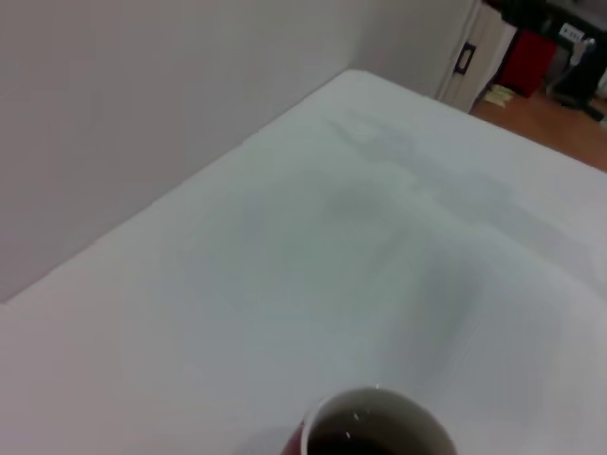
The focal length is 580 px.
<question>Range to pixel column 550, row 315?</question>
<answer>approximately 49.8 cm</answer>
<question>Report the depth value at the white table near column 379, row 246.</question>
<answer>approximately 52.2 cm</answer>
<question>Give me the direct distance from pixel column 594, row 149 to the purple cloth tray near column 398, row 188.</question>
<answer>no purple cloth tray visible</answer>
